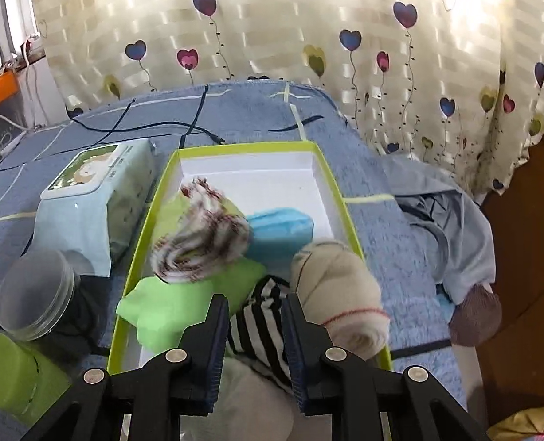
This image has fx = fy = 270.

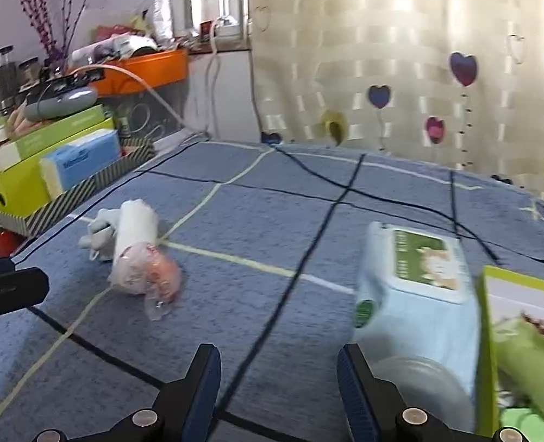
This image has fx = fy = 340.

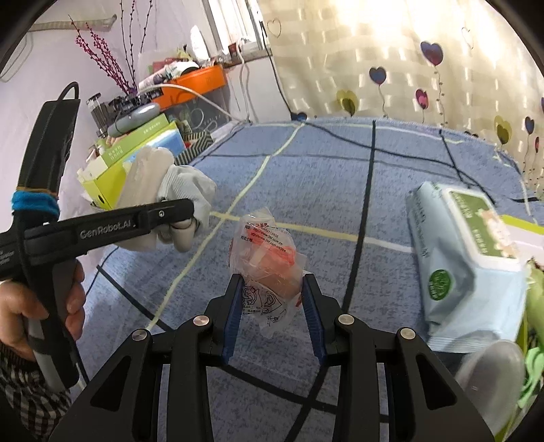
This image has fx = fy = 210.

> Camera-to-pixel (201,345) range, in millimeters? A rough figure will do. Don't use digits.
Sixty-five millimetres.
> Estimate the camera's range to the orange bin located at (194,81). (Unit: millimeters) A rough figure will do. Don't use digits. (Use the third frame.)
Four hundred twenty-one millimetres.
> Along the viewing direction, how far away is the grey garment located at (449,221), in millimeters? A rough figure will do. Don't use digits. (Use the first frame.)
Four hundred ninety-nine millimetres.
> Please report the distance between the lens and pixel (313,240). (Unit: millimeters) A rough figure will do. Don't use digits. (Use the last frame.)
One hundred ninety-four millimetres.
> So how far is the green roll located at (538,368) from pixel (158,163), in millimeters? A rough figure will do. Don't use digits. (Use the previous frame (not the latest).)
Five hundred sixty-four millimetres.
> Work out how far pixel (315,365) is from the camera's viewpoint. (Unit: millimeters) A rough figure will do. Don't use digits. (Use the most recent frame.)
One hundred nineteen millimetres.
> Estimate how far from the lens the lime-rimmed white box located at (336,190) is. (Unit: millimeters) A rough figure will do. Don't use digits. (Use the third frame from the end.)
Two hundred eleven millimetres.
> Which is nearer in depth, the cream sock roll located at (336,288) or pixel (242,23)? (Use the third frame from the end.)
The cream sock roll located at (336,288).
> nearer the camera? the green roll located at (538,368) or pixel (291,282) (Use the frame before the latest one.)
The green roll located at (538,368).
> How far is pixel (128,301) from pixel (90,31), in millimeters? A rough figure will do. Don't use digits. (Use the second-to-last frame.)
Six hundred seventy-four millimetres.
